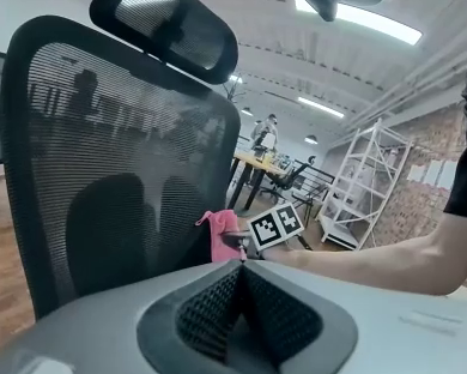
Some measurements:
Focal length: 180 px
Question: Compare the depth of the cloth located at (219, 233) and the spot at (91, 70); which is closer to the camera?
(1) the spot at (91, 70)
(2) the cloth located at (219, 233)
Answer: 1

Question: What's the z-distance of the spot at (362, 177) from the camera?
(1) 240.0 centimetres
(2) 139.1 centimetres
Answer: 1

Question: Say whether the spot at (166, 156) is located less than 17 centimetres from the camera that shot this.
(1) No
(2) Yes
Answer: 1

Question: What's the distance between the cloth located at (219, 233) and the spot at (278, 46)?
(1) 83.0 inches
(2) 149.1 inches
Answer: 2

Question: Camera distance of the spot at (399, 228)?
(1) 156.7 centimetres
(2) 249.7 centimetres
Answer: 1

